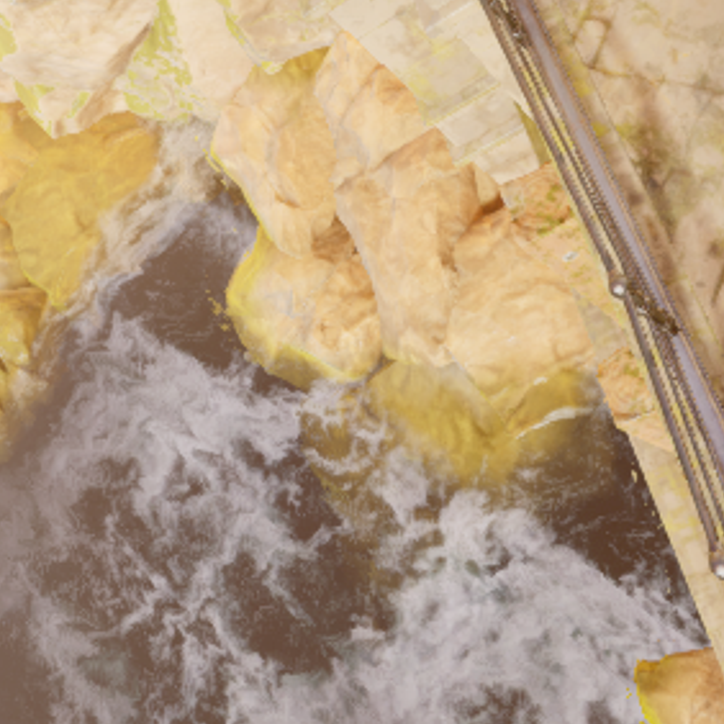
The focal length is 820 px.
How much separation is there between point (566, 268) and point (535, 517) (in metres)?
8.23

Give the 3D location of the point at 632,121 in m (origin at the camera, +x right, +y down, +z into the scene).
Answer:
(1.70, -1.51, 4.80)

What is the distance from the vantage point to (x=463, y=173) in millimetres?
13947

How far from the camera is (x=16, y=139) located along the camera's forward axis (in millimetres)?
21172

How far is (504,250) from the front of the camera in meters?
13.4

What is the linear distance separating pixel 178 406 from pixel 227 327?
2.00 metres

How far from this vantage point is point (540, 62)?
16.9 ft

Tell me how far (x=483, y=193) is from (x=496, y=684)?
8.07 meters

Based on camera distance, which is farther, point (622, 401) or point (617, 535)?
point (617, 535)

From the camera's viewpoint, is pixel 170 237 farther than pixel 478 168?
Yes

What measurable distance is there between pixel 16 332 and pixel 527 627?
44.3 ft

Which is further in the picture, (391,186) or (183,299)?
(183,299)

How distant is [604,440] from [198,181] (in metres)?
11.9

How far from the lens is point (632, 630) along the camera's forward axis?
41.8 feet

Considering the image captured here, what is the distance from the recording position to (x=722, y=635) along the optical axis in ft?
29.2

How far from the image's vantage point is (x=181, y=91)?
749 inches

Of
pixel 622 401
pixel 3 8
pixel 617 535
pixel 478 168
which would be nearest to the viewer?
pixel 622 401

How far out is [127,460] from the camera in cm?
1984

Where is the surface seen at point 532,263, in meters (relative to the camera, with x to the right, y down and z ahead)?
(2.84, -1.65, 13.13)

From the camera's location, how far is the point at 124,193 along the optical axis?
20.4m

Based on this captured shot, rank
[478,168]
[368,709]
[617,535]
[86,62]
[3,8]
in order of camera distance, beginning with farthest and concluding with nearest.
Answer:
[86,62] > [3,8] > [368,709] > [478,168] > [617,535]

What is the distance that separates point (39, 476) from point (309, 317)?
8968 millimetres

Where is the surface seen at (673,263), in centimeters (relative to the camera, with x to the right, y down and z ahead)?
(180, -57, 445)
